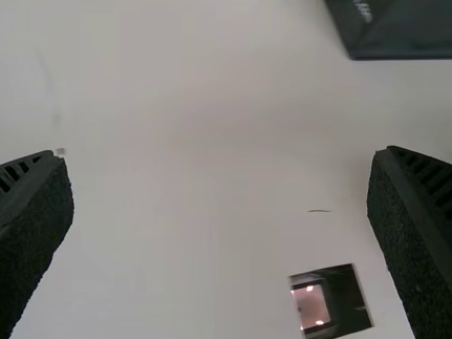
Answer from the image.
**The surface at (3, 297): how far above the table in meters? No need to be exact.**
0.27m

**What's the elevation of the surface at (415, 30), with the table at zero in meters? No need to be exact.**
0.05m

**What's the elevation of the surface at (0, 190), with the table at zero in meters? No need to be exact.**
0.27m

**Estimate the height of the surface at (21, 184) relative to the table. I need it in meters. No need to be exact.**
0.27m

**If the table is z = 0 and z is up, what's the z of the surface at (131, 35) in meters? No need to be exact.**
0.00m

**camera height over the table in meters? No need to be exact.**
0.37m

